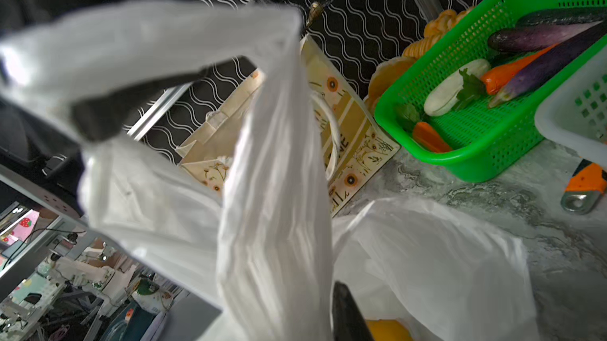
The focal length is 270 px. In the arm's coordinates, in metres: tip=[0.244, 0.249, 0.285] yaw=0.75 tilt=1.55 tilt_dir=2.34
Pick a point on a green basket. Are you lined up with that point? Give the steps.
Green basket: pixel (475, 163)
Going straight down, the gripper lands: below the picture
Gap right in the picture: about 0.116 m
Gap up in the picture: about 0.234 m
Picture right, in the arm's axes = (cos(yaw), sin(yaw)) = (cos(0.75), sin(0.75)) = (0.732, 0.682)
Picture up, in the arm's axes = (-sin(yaw), cos(yaw)) = (-0.682, 0.732)
Move = gap right * picture right + gap up * picture up = 0.116 * (0.732, 0.682) + 0.234 * (-0.682, 0.732) = (-0.075, 0.250) m
New position = tip + move = (0.244, 0.249) + (-0.075, 0.250) = (0.169, 0.499) m
Length of the move = sqrt((-0.075)^2 + 0.250^2) = 0.261 m
Lined up (within 0.02 m)? 0.261 >= 0.02, so no
